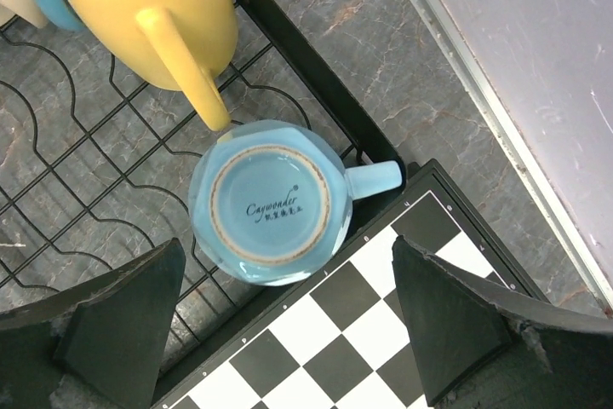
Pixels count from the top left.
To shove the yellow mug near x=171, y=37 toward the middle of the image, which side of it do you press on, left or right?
Left
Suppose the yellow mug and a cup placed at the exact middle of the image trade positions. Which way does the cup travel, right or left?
Left
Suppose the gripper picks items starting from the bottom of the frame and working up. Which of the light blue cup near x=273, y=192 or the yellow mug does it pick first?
The light blue cup
